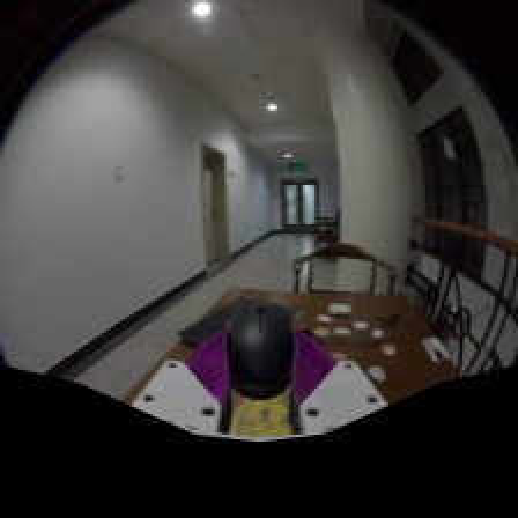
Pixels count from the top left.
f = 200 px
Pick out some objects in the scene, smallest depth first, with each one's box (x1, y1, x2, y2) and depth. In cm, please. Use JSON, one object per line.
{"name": "small white object", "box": [301, 361, 386, 435], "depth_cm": 6.8}
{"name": "small white object", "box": [132, 361, 222, 435], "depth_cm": 6.8}
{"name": "yellow patterned object", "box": [231, 388, 291, 437], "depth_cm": 25.9}
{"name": "small white object", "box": [368, 365, 386, 382], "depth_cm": 32.8}
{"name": "small white object", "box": [382, 345, 395, 356], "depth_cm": 38.2}
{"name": "small white object", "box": [328, 303, 352, 314], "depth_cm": 60.1}
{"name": "wooden chair", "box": [291, 243, 398, 294], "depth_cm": 139.2}
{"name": "glass double door", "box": [282, 180, 319, 234], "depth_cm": 695.8}

